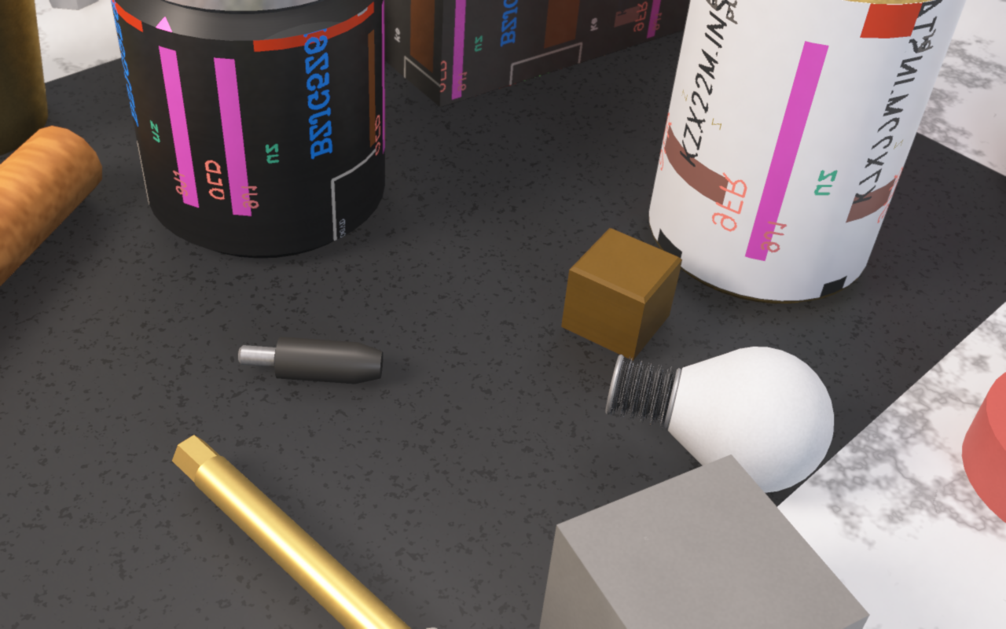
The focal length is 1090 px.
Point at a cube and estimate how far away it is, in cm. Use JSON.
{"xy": [620, 292], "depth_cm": 31.1}
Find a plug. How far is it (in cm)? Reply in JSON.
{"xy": [317, 360], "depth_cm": 30.2}
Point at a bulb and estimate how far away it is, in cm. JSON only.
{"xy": [736, 410], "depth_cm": 26.8}
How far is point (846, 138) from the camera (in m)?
0.302
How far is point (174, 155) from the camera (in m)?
0.320
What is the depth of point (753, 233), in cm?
32.7
